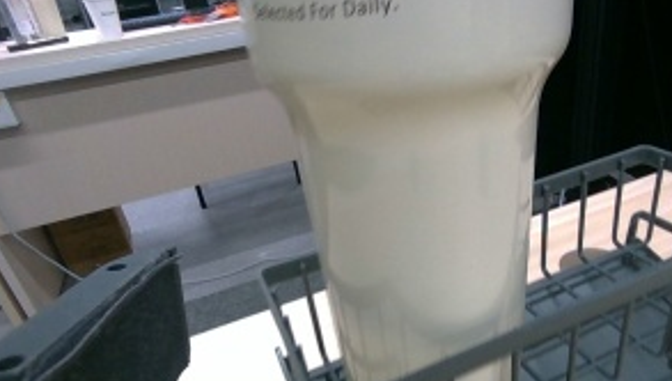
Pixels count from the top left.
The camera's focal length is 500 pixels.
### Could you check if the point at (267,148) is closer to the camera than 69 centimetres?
No

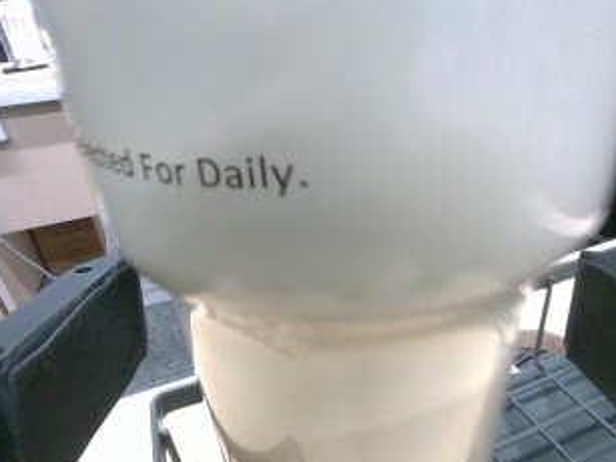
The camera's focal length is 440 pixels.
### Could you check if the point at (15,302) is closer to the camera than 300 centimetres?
Yes

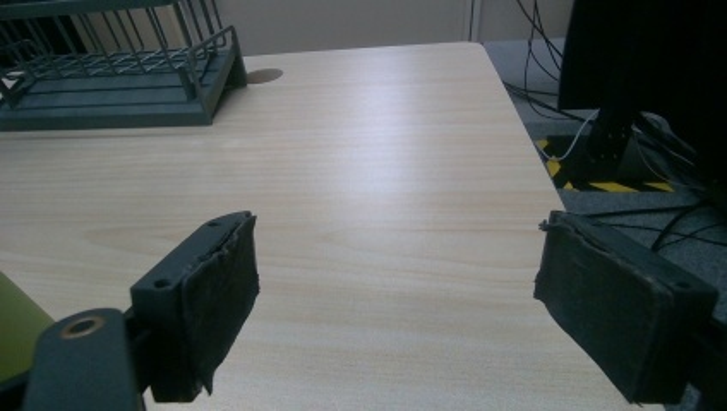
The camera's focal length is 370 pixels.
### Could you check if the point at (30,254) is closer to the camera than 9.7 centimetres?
No

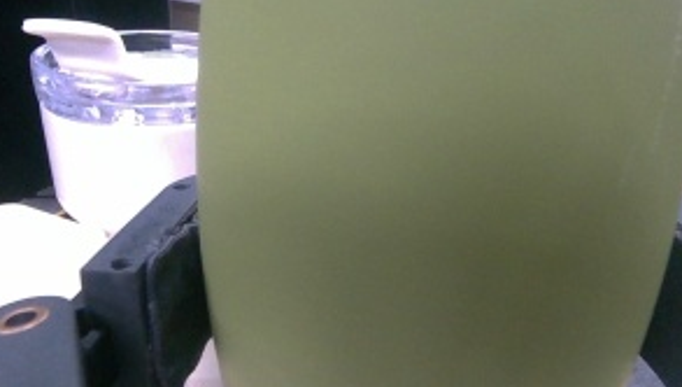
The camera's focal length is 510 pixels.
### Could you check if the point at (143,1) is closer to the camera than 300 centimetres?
Yes

